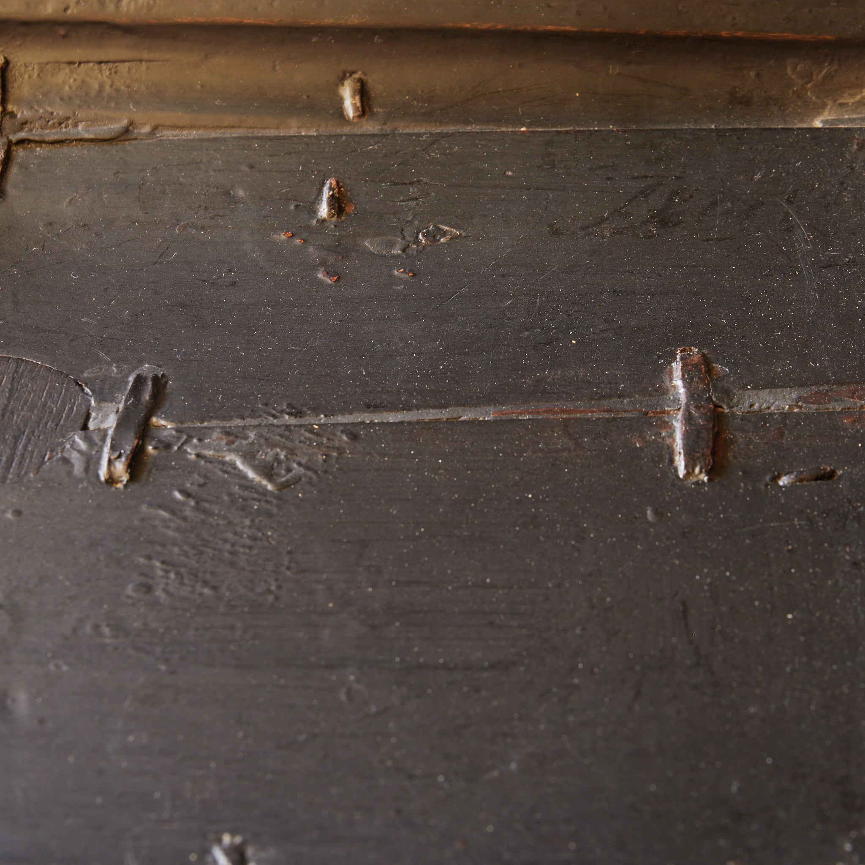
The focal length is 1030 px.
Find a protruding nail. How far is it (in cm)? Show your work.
Position in the image: (692, 415)
Edges: (689, 348), (694, 479)
Apparent size = sqrt((694 - 689)**2 + (479 - 348)**2) = 131 px
True size ~ 1.5 cm
Depth = focal length * true size / apparent size = 1030 * 1.5 / 131 = 11.8 cm
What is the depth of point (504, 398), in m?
0.120
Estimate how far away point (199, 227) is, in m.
0.130
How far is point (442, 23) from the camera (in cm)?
13.3
